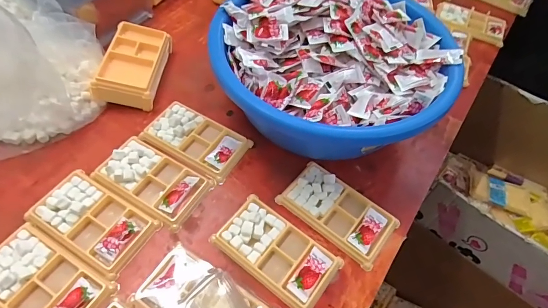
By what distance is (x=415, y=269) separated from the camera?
836 mm

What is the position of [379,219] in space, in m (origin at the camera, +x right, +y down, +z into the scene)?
(0.130, 0.081, 0.434)

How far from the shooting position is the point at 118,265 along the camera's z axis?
38.4 cm

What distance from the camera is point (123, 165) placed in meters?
0.445

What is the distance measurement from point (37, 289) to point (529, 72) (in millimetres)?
1223

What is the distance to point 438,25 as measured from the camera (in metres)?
0.491

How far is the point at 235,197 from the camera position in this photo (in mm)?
451

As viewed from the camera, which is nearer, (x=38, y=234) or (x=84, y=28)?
(x=38, y=234)

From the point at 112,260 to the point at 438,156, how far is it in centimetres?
44.8

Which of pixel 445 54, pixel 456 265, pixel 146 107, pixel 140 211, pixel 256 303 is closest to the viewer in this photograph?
pixel 256 303

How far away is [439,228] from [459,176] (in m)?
0.212

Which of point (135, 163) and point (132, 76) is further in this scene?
point (132, 76)

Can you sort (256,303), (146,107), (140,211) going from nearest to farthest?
(256,303), (140,211), (146,107)

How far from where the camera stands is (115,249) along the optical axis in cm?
38.9

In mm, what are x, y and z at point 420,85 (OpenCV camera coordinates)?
(186, -87, 445)

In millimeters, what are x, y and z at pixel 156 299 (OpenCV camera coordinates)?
(-122, 152, 365)

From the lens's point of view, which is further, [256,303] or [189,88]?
[189,88]

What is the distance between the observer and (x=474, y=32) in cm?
69.1

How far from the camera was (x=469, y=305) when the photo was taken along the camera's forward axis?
2.570 feet

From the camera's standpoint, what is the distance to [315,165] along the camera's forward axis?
1.548 ft

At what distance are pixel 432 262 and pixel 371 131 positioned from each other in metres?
0.522

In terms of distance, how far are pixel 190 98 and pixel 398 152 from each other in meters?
0.322

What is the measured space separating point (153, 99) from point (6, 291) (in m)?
0.298
